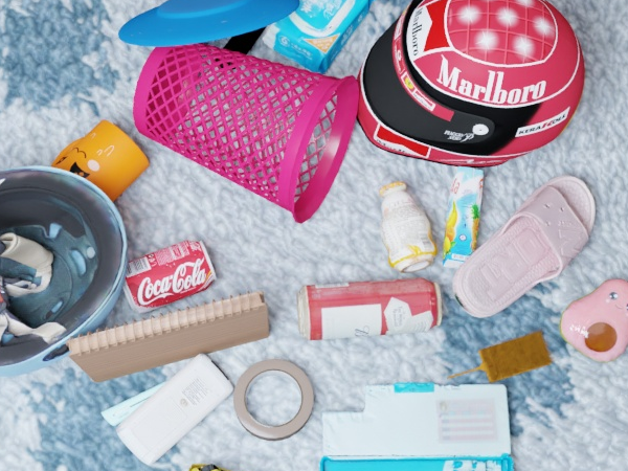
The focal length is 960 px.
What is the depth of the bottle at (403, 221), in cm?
118.5
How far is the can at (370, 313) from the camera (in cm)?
115.3
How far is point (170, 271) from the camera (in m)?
1.11
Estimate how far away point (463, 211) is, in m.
1.19
